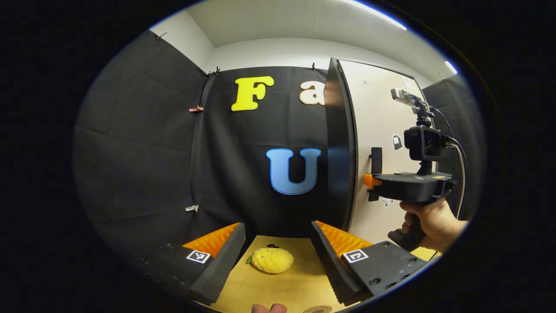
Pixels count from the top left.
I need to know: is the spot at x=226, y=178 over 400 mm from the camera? Yes
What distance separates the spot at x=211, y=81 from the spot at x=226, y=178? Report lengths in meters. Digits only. 0.852
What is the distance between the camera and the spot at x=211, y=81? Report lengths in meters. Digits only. 0.849
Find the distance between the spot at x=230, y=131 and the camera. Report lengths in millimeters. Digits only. 830
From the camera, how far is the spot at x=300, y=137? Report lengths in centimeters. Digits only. 80.0
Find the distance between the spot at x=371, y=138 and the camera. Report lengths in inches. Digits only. 12.0
